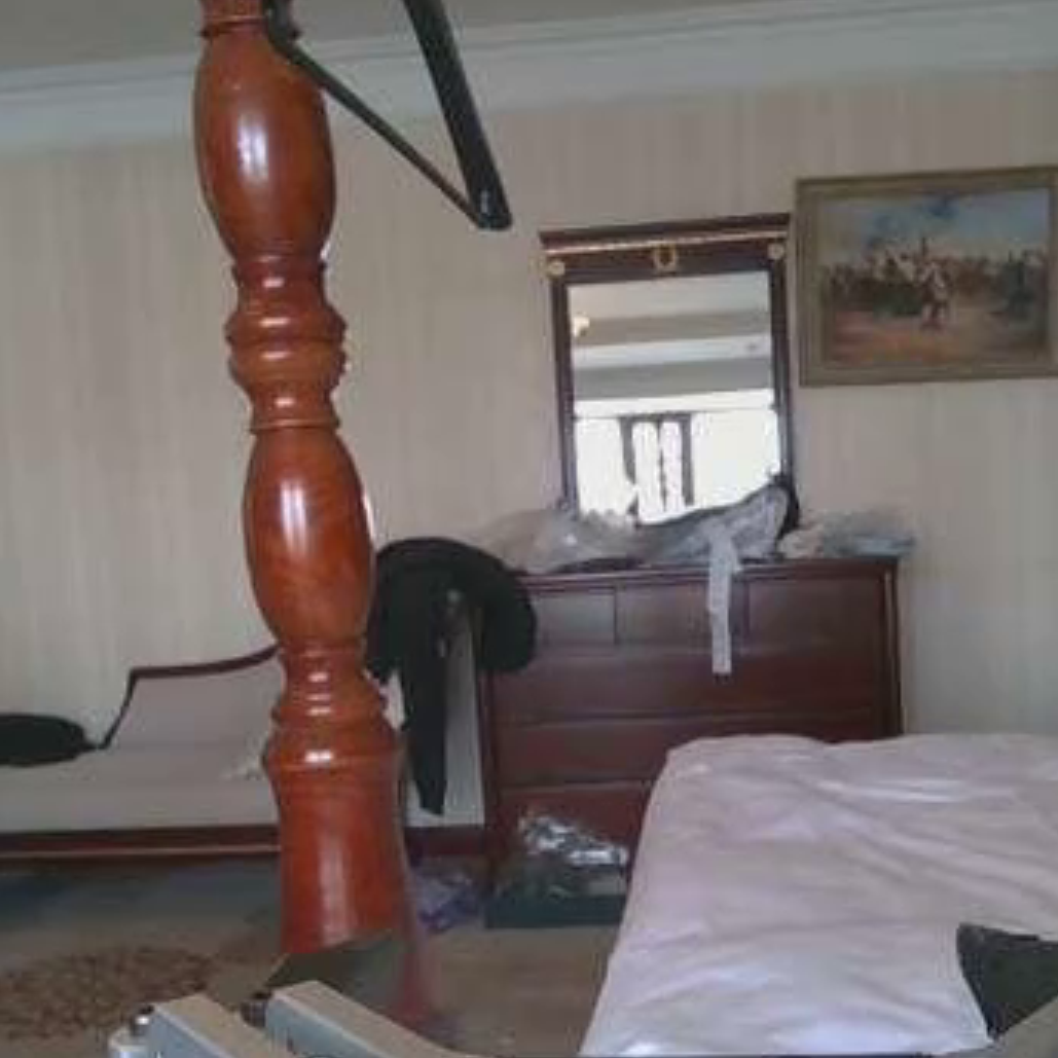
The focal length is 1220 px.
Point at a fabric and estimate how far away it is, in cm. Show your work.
Position in the image: (424, 578)
Edge pixels: (429, 809), (464, 543)
Size in pixels = sqrt((464 - 429)**2 + (809 - 543)**2) = 268 px
Actual size ~ 70.6 cm
Distance = focal length * actual size / size in pixels = 1220 * 70.6 / 268 = 321.4 cm
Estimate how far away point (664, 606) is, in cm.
331.2
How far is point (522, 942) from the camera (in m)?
2.981
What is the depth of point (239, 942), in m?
3.077
